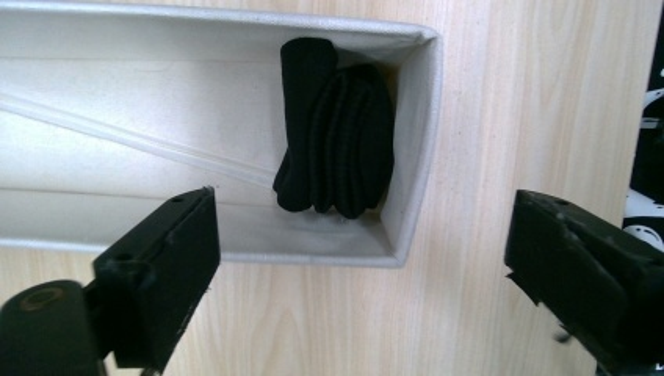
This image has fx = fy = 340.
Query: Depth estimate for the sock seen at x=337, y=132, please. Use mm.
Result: Roughly 188 mm.
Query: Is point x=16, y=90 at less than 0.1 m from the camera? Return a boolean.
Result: False
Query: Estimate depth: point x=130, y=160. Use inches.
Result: Roughly 9.8 in.
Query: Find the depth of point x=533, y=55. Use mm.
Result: Roughly 230 mm.
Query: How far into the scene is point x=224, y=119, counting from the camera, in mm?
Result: Roughly 244 mm.
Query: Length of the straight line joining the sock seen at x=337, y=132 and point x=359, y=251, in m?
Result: Roughly 0.066 m.
